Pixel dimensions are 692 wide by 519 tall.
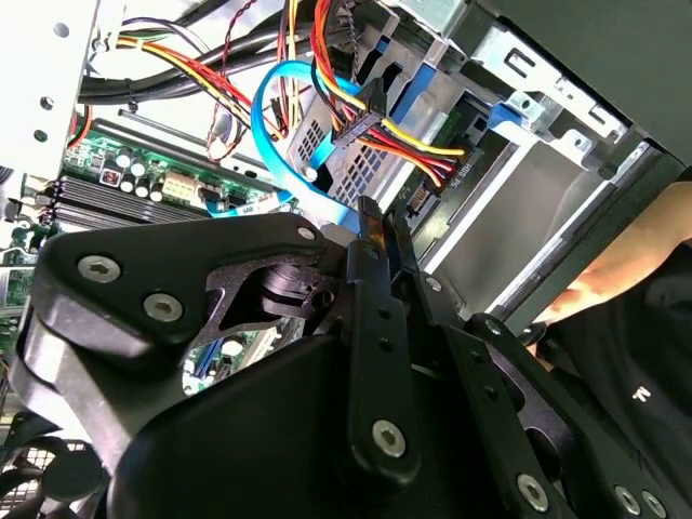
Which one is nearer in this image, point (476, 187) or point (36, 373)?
point (36, 373)

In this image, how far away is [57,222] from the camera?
0.935ft

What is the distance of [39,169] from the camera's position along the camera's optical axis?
0.411 ft

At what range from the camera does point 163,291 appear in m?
0.074

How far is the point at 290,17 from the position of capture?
194mm

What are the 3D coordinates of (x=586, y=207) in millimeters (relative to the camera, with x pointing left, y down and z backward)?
(-110, -23, -192)

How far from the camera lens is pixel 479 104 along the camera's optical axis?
0.172 m

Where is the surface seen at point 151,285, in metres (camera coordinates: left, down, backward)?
(0.034, 0.005, -0.074)

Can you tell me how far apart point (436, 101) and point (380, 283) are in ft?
0.330

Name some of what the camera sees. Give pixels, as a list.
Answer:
- blue cable (260, 122)

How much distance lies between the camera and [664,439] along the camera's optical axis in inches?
21.71

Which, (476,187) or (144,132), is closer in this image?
(476,187)

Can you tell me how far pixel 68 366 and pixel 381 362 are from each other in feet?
0.172

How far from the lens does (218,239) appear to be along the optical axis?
94 millimetres

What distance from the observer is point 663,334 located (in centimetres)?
57.0

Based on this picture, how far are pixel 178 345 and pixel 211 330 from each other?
27mm

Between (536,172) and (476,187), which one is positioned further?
(536,172)
